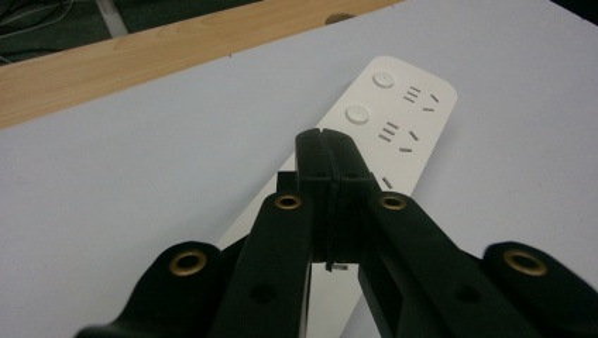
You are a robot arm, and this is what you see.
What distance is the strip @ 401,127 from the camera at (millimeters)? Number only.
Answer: 193
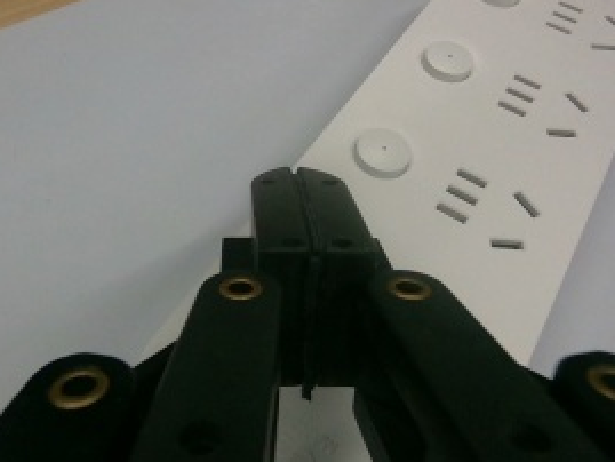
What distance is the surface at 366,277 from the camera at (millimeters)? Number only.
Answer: 84
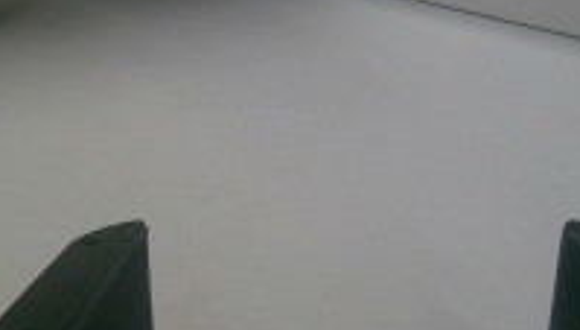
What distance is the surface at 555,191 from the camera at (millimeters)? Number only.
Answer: 224
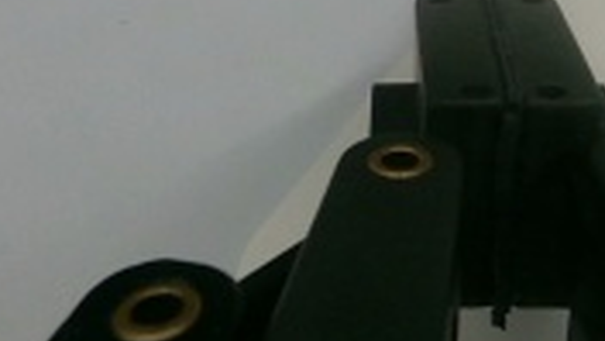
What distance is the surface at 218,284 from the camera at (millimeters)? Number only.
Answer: 67
